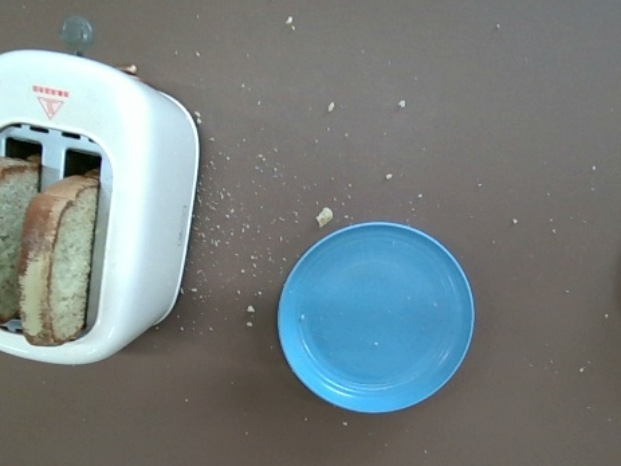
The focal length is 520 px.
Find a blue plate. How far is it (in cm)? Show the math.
Location: (377, 304)
Edge pixels: (278, 316), (474, 316)
Span in the image = 474 - 278 = 196 px
True span: about 19.8 cm
Distance = focal length * true span / span in the image = 520 * 19.8 / 196 = 52.5 cm
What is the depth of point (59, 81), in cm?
34.4
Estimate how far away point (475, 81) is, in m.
0.494
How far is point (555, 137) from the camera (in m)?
0.506
